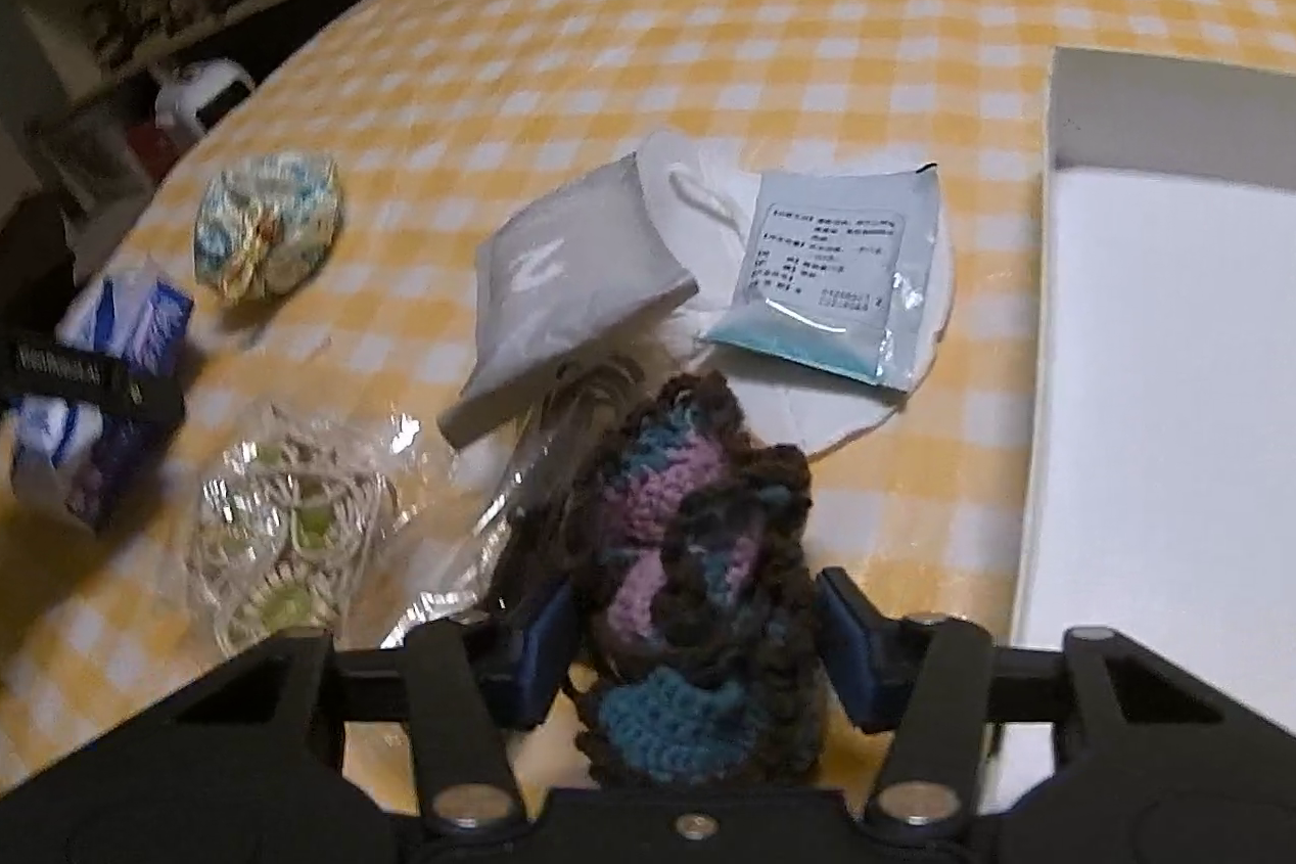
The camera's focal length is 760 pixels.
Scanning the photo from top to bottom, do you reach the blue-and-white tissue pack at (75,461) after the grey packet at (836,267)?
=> Yes
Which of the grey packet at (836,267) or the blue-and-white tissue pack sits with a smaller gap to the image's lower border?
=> The blue-and-white tissue pack
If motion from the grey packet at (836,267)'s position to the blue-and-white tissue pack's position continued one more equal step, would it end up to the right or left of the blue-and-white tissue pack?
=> Left
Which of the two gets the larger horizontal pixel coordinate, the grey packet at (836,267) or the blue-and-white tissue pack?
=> The grey packet
